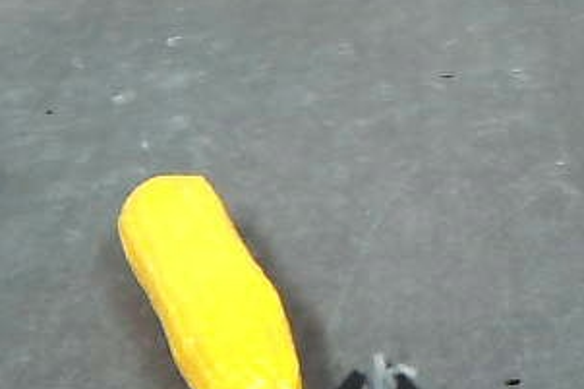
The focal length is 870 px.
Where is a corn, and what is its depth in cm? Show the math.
Pixel: (209, 304)
Endpoints: (163, 330), (269, 280)
Span in pixels = sqrt((269 - 163)**2 + (330 - 280)**2) = 117 px
Actual span ~ 3.9 cm
Depth = focal length * actual span / span in pixels = 870 * 3.9 / 117 = 29.0 cm
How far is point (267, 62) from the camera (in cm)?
53.1
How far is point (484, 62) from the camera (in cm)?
50.8
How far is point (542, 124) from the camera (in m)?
0.44
